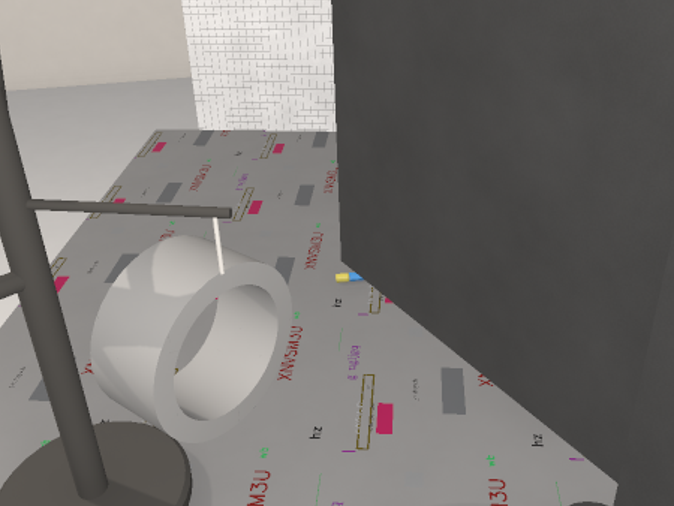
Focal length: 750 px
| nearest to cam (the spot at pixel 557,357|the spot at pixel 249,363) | the spot at pixel 557,357 |
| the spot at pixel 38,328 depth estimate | 40 centimetres |
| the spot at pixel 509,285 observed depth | 33 centimetres |
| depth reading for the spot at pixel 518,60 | 28 centimetres |
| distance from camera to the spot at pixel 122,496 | 47 centimetres |
